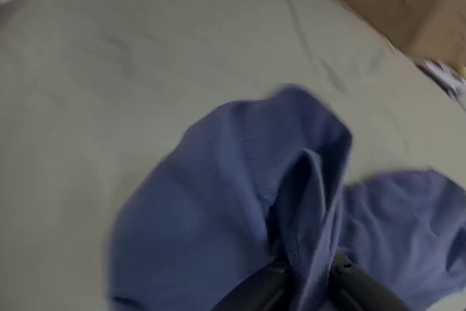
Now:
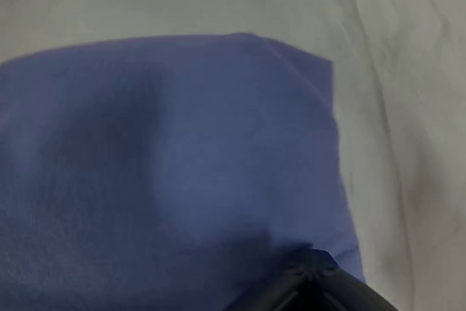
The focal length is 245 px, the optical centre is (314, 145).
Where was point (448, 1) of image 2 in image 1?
[410, 119]
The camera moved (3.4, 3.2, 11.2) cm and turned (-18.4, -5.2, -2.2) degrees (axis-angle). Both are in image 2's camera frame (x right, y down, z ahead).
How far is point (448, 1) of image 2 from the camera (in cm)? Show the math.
In image 1: (410, 119)
Lens distortion: too large to triangulate
Depth by eye ≈ 29.5 cm
